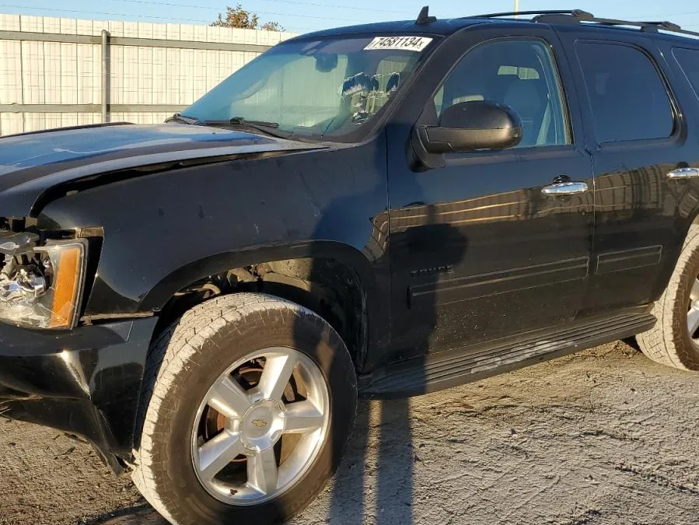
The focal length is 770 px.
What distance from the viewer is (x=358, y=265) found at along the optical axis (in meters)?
3.04

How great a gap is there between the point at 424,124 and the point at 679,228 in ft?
6.30

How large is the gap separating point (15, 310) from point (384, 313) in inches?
55.7

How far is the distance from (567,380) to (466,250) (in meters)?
1.57

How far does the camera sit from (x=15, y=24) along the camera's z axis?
1061 cm

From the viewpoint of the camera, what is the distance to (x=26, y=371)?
2413mm

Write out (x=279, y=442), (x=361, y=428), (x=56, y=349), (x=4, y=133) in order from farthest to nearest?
(x=4, y=133) → (x=361, y=428) → (x=279, y=442) → (x=56, y=349)

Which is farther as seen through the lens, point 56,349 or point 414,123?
point 414,123

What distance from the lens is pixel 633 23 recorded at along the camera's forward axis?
4543mm

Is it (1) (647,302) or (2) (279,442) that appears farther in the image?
(1) (647,302)

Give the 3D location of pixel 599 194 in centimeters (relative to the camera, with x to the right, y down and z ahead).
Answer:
(124, -34, 389)

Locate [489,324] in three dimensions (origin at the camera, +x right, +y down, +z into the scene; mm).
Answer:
(650, 289, 3613)

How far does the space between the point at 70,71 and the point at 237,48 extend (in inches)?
108

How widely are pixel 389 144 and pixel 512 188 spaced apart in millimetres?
687

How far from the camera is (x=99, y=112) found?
11.4 meters

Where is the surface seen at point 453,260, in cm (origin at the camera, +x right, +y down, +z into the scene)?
(45, -1, 333)

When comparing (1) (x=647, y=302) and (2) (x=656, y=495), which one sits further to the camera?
(1) (x=647, y=302)

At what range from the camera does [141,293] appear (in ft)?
8.22

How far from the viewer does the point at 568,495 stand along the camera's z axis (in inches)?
125

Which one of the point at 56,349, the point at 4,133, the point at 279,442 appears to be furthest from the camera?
the point at 4,133

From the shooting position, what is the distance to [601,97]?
4063mm

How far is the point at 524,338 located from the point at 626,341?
5.68 feet

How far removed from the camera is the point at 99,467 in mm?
3326
